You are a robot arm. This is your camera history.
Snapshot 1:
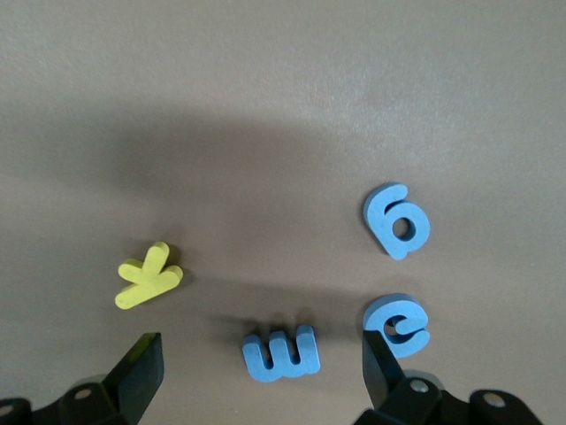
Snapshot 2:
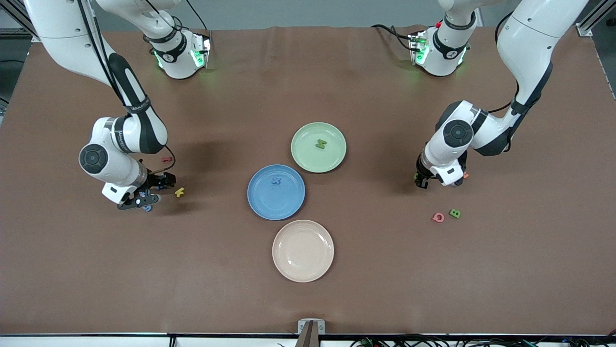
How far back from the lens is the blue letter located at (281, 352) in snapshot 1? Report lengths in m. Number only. 0.170
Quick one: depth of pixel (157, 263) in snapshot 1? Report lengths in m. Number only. 0.158
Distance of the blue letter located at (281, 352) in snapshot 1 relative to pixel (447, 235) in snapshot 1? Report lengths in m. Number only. 0.099
